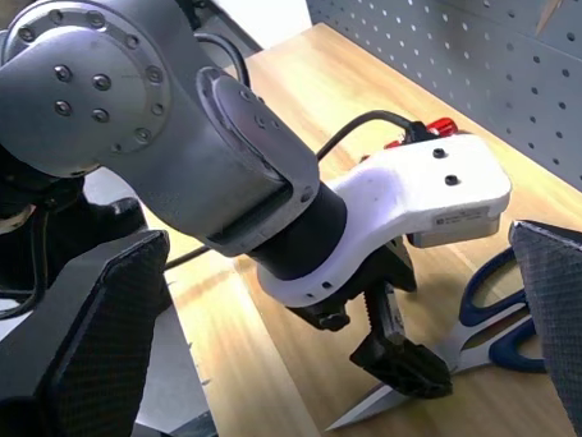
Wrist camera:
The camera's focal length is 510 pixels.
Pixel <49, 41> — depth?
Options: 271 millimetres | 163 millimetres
163 millimetres

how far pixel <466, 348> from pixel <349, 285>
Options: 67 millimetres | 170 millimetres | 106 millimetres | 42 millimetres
106 millimetres

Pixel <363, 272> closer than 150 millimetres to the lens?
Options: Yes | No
No

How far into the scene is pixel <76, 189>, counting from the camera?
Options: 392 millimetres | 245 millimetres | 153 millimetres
245 millimetres

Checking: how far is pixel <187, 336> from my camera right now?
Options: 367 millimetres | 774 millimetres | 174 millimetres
367 millimetres

